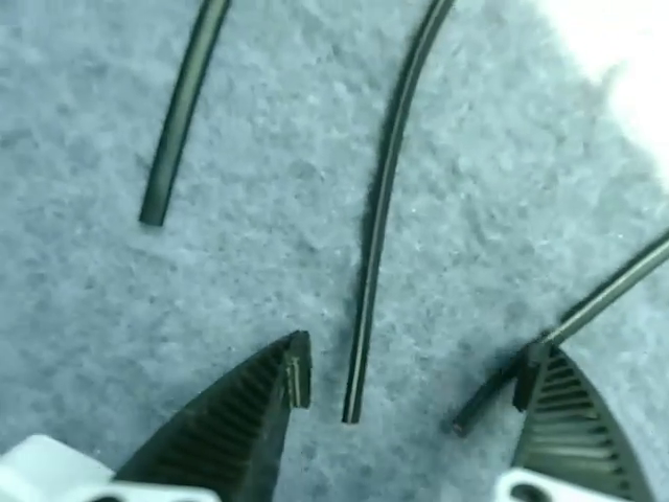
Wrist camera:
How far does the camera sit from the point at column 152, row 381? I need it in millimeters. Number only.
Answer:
118
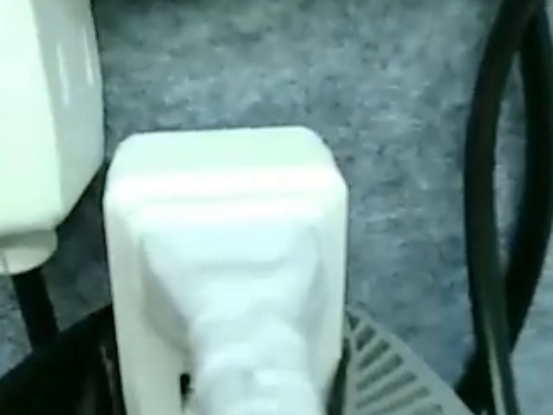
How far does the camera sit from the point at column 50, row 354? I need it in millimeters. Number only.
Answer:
106
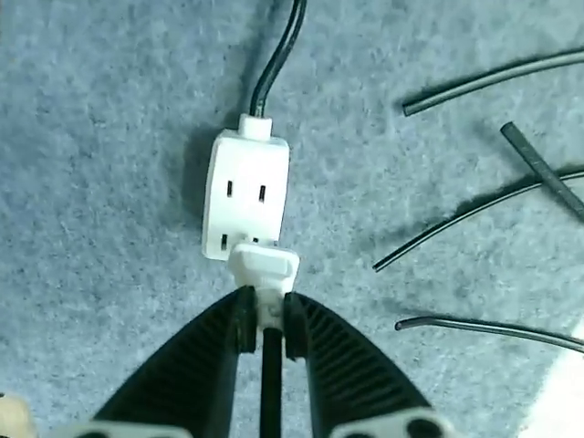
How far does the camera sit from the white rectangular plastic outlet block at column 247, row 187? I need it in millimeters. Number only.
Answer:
150
